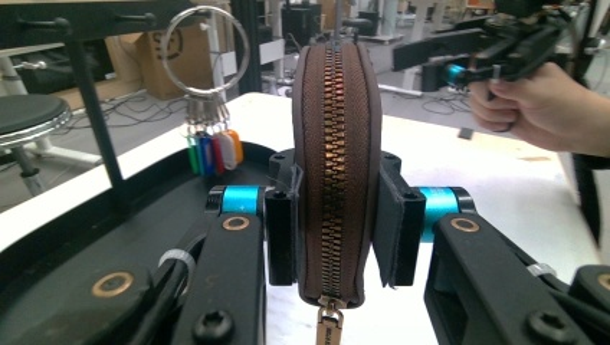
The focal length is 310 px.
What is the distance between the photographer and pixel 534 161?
43.0cm

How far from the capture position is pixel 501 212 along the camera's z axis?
0.334 metres

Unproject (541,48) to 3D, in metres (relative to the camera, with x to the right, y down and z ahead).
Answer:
(0.188, -0.097, 0.244)

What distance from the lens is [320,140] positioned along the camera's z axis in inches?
3.35

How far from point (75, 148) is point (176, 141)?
156.7cm

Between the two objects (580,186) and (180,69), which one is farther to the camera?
(180,69)

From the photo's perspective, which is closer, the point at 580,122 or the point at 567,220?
the point at 580,122

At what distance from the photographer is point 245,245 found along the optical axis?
6.5 centimetres

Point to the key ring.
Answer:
[205,49]

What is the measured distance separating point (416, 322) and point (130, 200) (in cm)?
28.9

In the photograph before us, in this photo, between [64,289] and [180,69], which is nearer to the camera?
[64,289]

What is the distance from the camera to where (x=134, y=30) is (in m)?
0.243

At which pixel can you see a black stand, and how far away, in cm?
(97, 122), 26.3 cm

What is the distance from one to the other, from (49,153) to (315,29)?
9.746 feet

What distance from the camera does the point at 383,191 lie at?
0.281 feet

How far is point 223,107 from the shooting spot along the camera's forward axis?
34.2cm

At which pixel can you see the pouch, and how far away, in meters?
[334, 166], 0.086 meters

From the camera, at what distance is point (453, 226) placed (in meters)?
0.069

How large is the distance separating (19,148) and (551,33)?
1.238 m

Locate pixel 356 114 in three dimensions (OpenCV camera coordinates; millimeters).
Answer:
(14, -15, 85)
